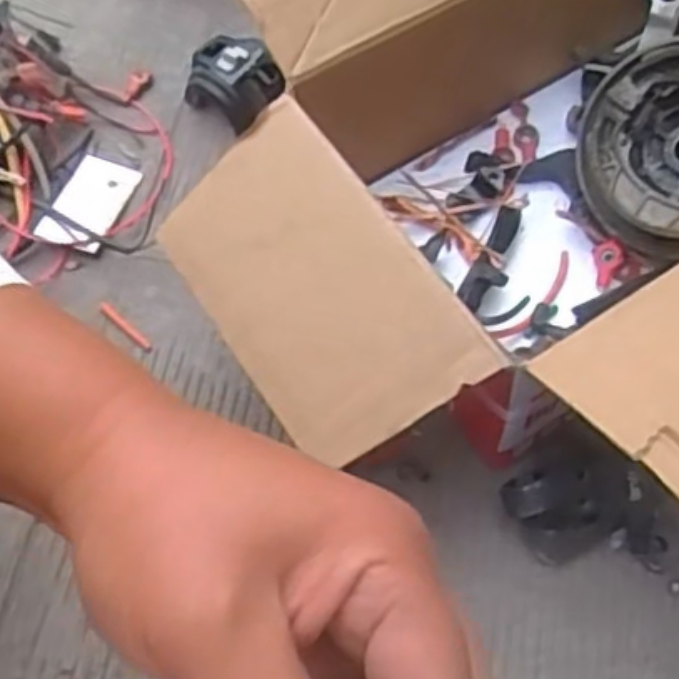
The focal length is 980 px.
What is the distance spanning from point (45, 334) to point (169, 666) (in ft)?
0.309

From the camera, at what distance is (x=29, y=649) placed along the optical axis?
1.690ft

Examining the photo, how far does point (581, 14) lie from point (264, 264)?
0.340 metres

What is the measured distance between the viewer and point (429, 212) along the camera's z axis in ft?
2.006

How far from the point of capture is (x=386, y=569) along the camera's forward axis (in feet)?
0.726

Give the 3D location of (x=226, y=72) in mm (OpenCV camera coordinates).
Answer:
(-75, -181, 668)

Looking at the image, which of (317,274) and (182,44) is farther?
(182,44)

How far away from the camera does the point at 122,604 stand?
0.219 metres

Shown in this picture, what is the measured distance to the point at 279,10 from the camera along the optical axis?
21.40 inches

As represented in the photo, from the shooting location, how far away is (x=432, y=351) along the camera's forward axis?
1.473 feet

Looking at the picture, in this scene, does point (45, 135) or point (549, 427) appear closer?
point (549, 427)

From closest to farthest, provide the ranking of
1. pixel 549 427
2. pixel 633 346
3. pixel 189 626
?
pixel 189 626 < pixel 633 346 < pixel 549 427

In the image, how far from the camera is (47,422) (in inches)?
9.63

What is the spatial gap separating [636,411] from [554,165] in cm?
26.8

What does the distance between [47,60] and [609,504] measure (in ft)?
1.614

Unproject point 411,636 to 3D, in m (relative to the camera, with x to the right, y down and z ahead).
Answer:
(0.016, 0.066, 0.216)

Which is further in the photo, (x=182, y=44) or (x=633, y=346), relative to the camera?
(x=182, y=44)

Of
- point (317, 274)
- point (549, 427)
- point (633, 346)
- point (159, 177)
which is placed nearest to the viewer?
point (633, 346)

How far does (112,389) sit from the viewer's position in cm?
25.2

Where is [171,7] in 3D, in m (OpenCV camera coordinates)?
(-0.128, -0.256, 0.764)

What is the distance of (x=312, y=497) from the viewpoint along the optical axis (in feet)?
0.753

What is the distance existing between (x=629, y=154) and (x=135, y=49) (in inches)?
14.80
